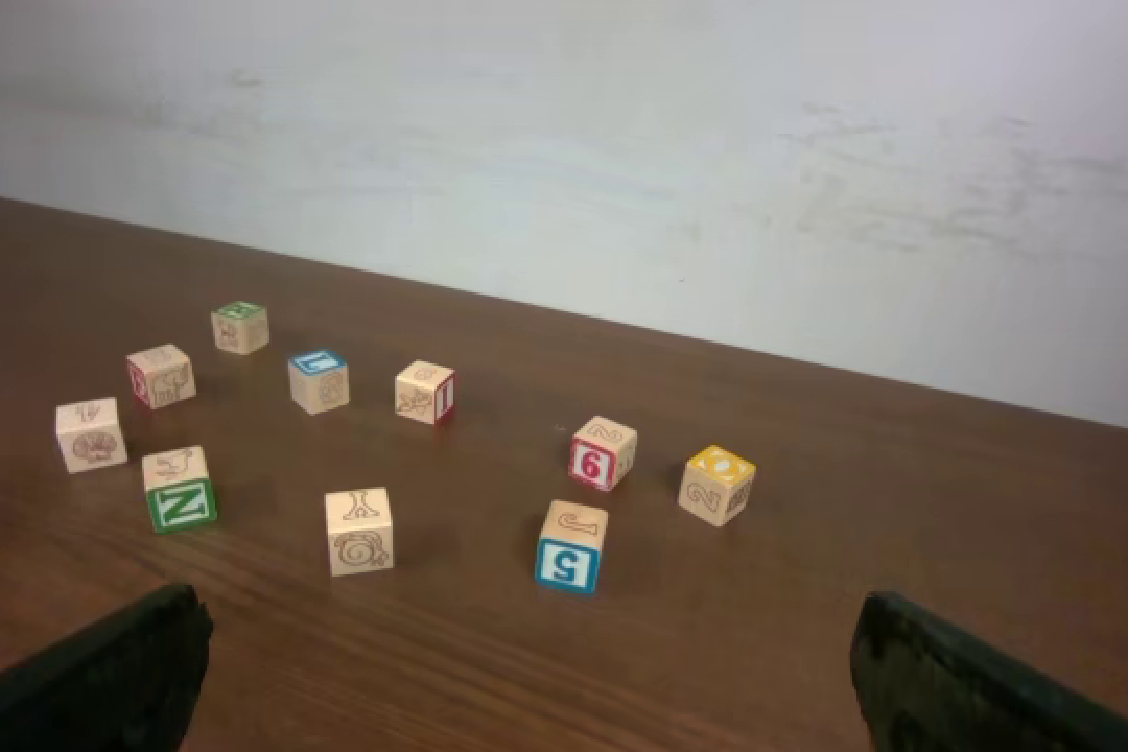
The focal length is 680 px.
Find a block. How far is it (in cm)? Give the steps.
Location: (358, 514)
Edges: (355, 492), (363, 571)
Apparent size = √((363 - 355)² + (571 - 492)²) = 79 px
Physical size ≈ 3.9 cm
Distance from the camera = focal length × physical size / apparent size = 680 × 3.9 / 79 = 33.6 cm
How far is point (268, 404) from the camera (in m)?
0.469
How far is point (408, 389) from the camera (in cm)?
45.4
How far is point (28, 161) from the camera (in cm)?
80.2
